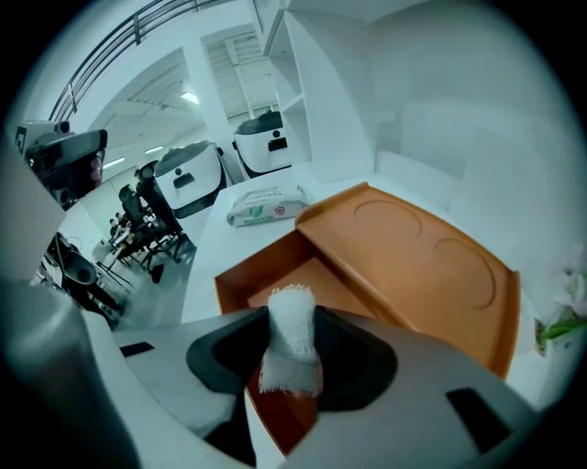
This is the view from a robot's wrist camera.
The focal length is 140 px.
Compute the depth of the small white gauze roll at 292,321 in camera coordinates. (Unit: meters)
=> 0.087
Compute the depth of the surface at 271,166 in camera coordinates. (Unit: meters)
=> 1.031
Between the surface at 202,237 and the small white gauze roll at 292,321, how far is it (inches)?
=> 13.3
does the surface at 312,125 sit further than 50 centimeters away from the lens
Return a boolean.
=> false
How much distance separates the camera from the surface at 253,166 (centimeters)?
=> 101.4
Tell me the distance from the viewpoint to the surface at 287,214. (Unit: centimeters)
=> 29.6
